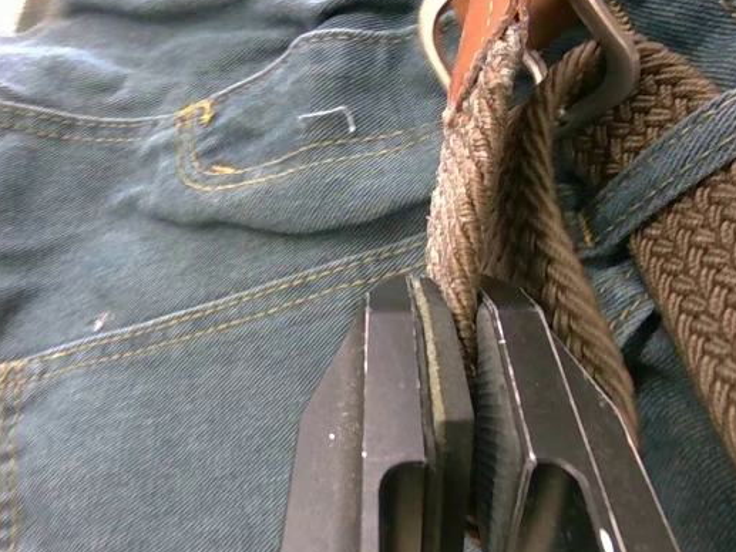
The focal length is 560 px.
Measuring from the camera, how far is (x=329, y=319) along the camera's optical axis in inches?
6.25

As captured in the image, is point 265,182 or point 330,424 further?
point 265,182

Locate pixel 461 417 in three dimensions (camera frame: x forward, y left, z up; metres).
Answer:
(0.063, -0.011, -0.016)

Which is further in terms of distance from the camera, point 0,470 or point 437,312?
point 0,470

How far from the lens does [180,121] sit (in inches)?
7.94

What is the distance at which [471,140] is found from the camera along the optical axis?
8.4cm

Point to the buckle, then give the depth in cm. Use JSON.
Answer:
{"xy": [594, 30], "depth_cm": 10.1}

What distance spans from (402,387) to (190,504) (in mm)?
122

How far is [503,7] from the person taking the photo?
9.1 cm

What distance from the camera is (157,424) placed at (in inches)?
6.78

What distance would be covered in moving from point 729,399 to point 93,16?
269 millimetres

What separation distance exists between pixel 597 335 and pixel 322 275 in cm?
8.8

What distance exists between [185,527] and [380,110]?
0.437 ft

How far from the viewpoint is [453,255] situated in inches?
3.15

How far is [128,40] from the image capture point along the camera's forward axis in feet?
0.753

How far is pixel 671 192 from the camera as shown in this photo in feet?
0.337

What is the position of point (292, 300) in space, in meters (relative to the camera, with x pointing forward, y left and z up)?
(0.166, 0.022, -0.007)

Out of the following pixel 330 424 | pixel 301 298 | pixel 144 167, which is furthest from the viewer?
pixel 144 167
